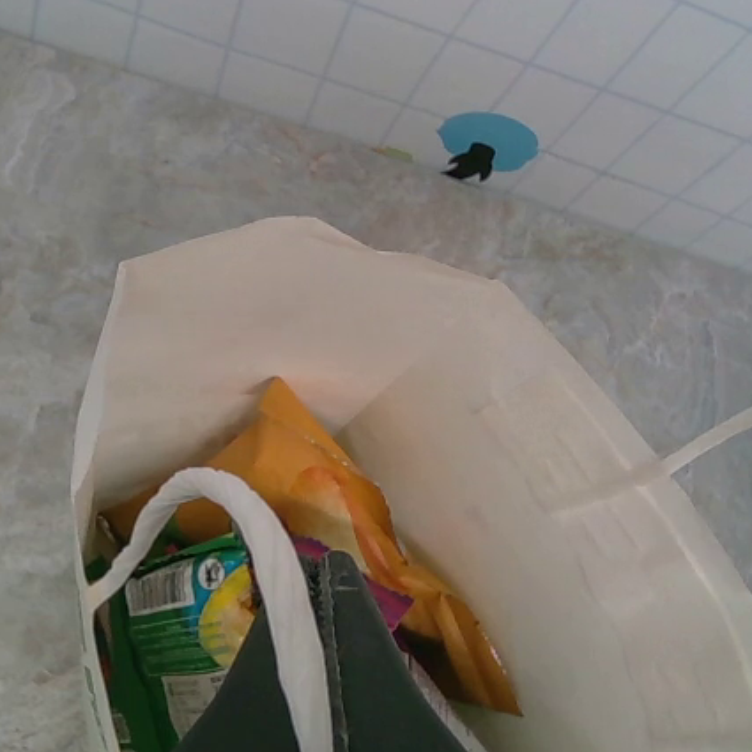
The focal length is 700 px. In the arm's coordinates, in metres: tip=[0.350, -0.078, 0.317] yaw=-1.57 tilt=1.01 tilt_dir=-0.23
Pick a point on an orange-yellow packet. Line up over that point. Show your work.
Orange-yellow packet: pixel (319, 480)
Going straight down, the gripper lands at: (135, 676)
Gap right in the picture ≈ 0.058 m
Gap up in the picture ≈ 0.070 m
Picture right, in the arm's axes = (cos(yaw), sin(yaw)) = (cos(-1.57), sin(-1.57)) = (0.001, -1.000)
Picture up, in the arm's axes = (-sin(yaw), cos(yaw)) = (1.000, 0.001)
Move = gap right * picture right + gap up * picture up = 0.058 * (0.001, -1.000) + 0.070 * (1.000, 0.001) = (0.070, -0.058) m
Target = tip + move = (0.350, -0.078) + (0.070, -0.058) = (0.420, -0.136) m
Length of the move = sqrt(0.070^2 + (-0.058)^2) = 0.091 m
Lined up before moving (within 0.02 m)? 0.091 >= 0.02, so no
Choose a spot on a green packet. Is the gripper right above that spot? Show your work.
Green packet: pixel (168, 604)
Going straight down, the gripper lands at: (135, 676)
Gap right in the picture ≈ 0.007 m
Gap up in the picture ≈ 0.024 m
Picture right, in the arm's axes = (cos(yaw), sin(yaw)) = (cos(-1.57), sin(-1.57)) = (0.001, -1.000)
Picture up, in the arm's axes = (-sin(yaw), cos(yaw)) = (1.000, 0.001)
Move = gap right * picture right + gap up * picture up = 0.007 * (0.001, -1.000) + 0.024 * (1.000, 0.001) = (0.024, -0.007) m
Target = tip + move = (0.350, -0.078) + (0.024, -0.007) = (0.374, -0.085) m
Length of the move = sqrt(0.024^2 + (-0.007)^2) = 0.025 m
Lined up (within 0.02 m)? 0.025 >= 0.02, so no
